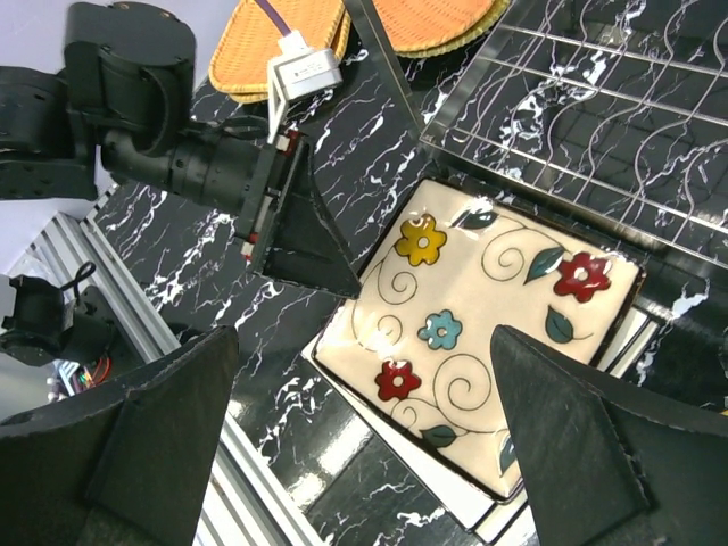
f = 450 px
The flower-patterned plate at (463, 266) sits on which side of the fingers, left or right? From what I can see, right.
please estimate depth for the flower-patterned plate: 39.3 cm or so.
